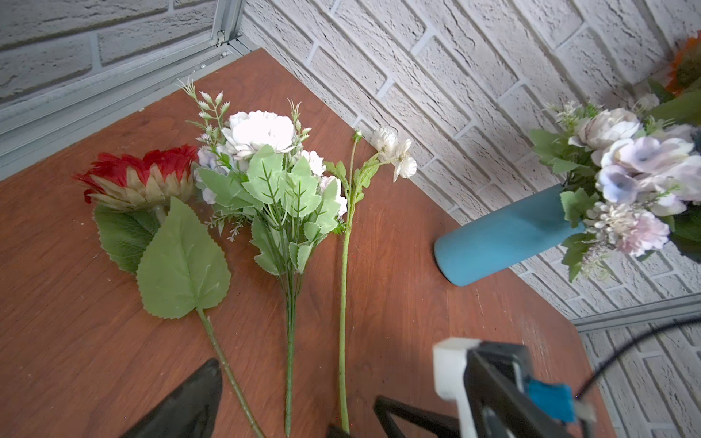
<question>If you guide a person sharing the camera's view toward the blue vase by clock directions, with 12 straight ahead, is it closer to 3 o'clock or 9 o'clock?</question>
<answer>3 o'clock.</answer>
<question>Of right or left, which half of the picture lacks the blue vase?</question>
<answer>Left.</answer>
